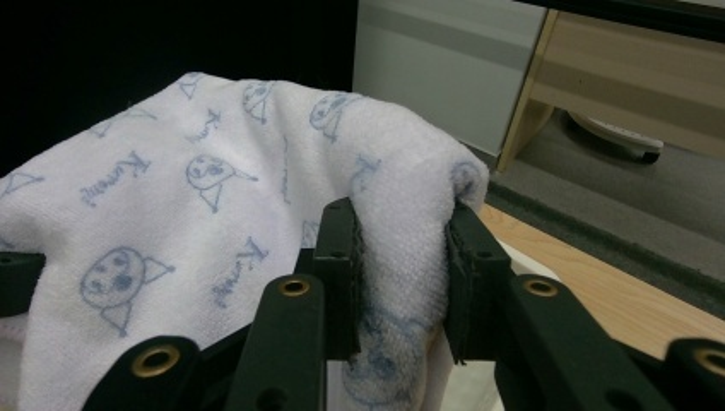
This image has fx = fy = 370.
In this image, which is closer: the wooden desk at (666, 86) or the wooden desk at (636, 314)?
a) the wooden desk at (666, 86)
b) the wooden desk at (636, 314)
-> b
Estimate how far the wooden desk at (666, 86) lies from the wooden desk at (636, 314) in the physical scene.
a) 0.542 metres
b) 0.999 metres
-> b
